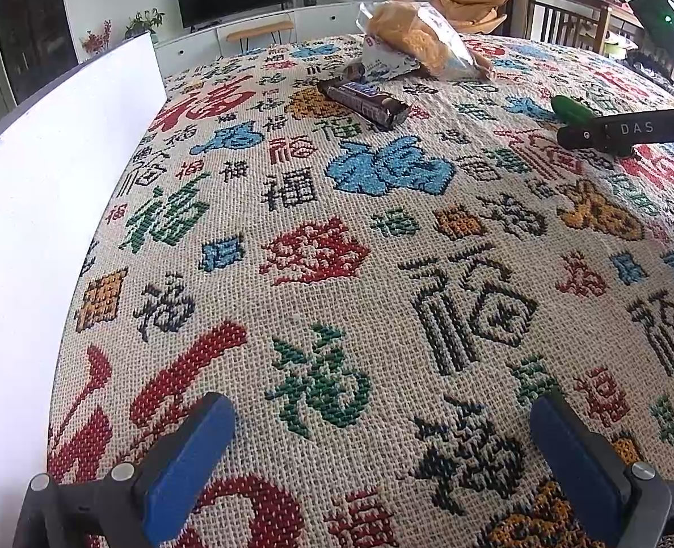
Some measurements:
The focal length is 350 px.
how far away is pixel 439,203 from pixel 285,37
Give it in inches.
106.5 in.
Estimate depth: pixel 336,65. Give it in inches.
14.4 in.
Distance of pixel 325,420 from the lens? Give it in inches.
4.2 in.
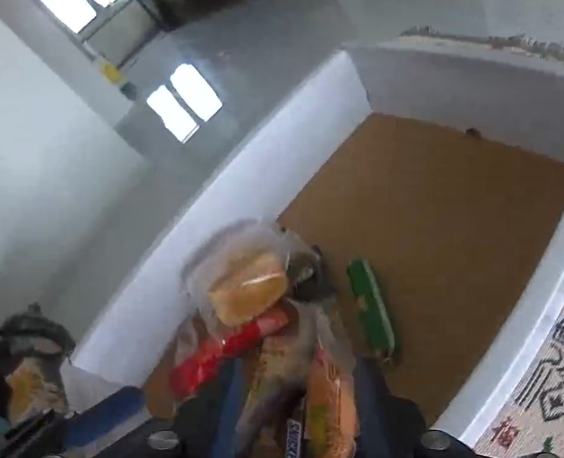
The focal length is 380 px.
how far away is pixel 69,117 from the orange packet @ 331,411
Give it in inches.
73.2 in.
Estimate depth: the orange packet @ 331,411. Give it in inches.
10.2 in.
Distance of pixel 423,308 from the lens? Give it in inches.
11.1 in.
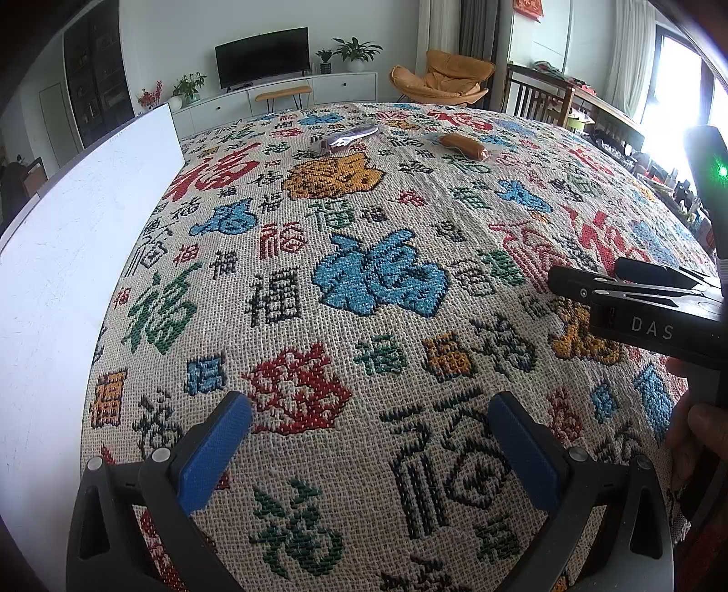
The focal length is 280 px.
how far away is the orange chair @ 447,80 from pixel 545,351
Give it in inches.
91.5 in.
Estimate depth: the TV cabinet @ 235,104. Give it in inches.
70.3 in.
Distance of the shiny wrapper @ 348,138 from the lens? Give it in inches.
10.3 in.
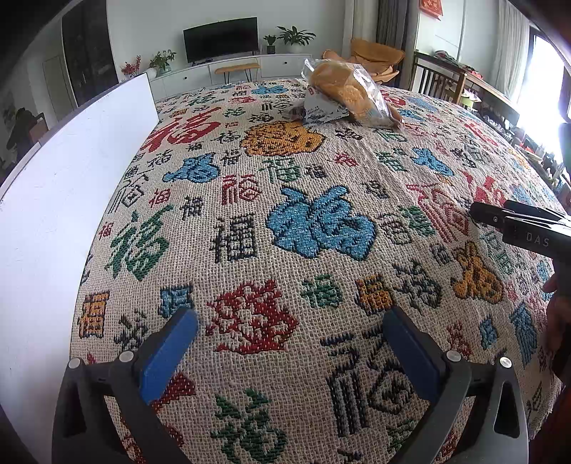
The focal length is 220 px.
how far away is pixel 200,261 from pixel 270,177
Give it in inches.
3.6 in.
Estimate depth: pixel 177,376. Give it in inches.
3.5 in.
Distance of pixel 326,257 from the lens? Give it in inches.
5.2 in.
